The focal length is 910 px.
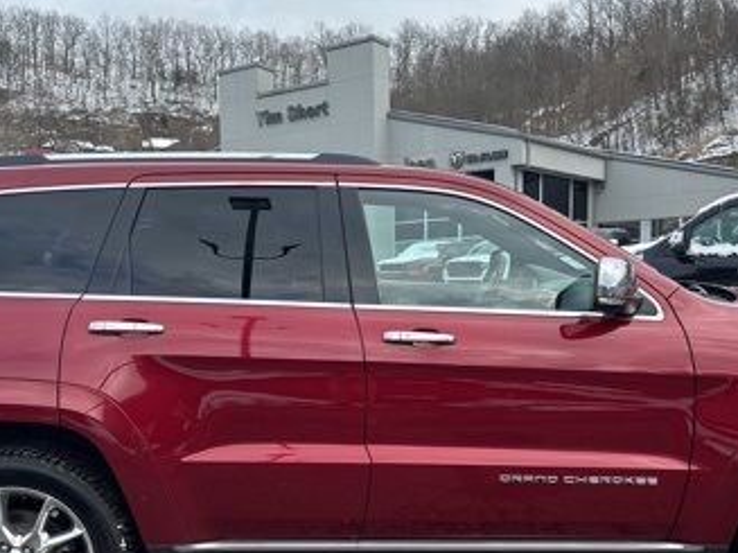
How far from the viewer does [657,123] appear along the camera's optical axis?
75.1 m

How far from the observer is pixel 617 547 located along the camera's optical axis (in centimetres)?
326

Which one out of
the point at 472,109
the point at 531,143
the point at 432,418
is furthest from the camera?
the point at 472,109

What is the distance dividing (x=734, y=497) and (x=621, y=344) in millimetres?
708

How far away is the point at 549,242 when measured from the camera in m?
3.43

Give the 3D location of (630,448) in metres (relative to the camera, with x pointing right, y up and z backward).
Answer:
(0.95, -0.62, -3.22)

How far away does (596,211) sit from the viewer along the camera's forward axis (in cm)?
3505

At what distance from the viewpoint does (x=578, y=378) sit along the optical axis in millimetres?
3198

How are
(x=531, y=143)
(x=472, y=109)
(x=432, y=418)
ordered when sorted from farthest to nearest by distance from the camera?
(x=472, y=109)
(x=531, y=143)
(x=432, y=418)

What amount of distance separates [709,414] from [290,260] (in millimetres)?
1621

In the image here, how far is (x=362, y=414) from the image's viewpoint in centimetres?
320

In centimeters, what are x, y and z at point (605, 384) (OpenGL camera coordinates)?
(85, -39, -320)

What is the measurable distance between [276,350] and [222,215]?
591 millimetres

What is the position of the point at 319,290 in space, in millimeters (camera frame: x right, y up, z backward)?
(-181, -53, -3312)

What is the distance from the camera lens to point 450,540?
326 centimetres

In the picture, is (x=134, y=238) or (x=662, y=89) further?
(x=662, y=89)

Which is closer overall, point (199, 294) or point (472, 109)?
point (199, 294)

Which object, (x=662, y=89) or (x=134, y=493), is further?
(x=662, y=89)

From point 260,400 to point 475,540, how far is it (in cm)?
94

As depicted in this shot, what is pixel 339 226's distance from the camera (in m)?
3.41

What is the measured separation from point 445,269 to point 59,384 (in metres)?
1.45

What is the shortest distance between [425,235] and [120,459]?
4.55 ft

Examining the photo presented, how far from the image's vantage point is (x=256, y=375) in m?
3.19
